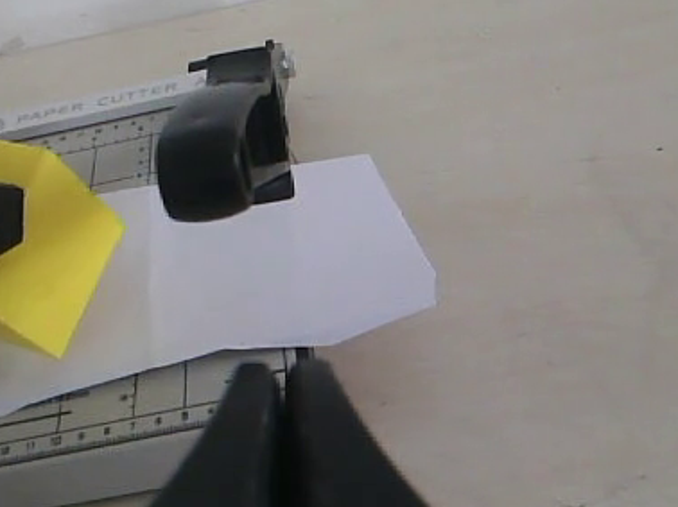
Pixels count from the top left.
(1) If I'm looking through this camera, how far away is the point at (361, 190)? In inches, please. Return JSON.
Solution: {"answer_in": 15.9}
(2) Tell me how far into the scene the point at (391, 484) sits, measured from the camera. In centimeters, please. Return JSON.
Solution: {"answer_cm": 8.9}
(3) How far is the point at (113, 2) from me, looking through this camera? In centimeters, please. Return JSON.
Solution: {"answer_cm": 59.3}
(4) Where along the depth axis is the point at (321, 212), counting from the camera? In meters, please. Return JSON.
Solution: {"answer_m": 0.397}
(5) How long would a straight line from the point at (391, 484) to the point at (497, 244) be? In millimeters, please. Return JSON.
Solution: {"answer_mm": 335}
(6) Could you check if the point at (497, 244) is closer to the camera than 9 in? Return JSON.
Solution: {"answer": false}
